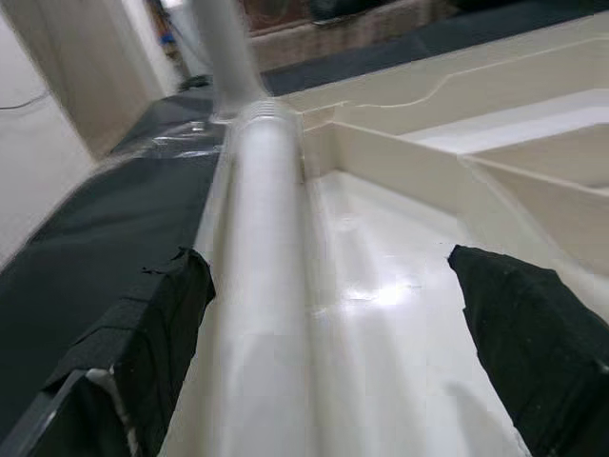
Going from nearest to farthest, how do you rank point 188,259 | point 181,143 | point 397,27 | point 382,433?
1. point 188,259
2. point 382,433
3. point 181,143
4. point 397,27

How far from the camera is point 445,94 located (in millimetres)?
287

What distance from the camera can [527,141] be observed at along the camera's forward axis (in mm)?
180

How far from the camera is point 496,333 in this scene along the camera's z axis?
0.084 metres

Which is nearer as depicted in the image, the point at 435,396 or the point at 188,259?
the point at 188,259

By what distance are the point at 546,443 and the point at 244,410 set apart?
7.0 centimetres

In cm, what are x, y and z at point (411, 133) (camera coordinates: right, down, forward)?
(7.6, -7.1, 29.1)

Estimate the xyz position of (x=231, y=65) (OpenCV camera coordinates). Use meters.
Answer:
(-0.059, -0.127, 0.302)

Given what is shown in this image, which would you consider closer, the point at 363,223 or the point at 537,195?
the point at 537,195

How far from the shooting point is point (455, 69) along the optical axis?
31.1cm

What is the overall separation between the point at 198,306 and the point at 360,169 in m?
0.175

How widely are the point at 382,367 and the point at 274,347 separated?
0.046 metres

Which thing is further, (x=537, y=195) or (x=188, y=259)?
(x=537, y=195)

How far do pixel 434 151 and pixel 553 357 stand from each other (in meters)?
0.142

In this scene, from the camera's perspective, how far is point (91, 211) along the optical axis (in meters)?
0.322

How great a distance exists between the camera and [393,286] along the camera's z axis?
0.177m

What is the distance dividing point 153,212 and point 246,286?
0.180 meters

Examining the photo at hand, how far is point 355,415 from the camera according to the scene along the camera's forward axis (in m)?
0.132

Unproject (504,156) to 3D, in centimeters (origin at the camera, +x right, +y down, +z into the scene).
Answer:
(9.1, -3.4, 18.3)

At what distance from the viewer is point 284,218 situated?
183mm

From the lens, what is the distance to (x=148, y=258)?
0.246 metres

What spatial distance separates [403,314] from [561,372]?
9.9 cm

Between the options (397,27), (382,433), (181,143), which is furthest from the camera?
(397,27)
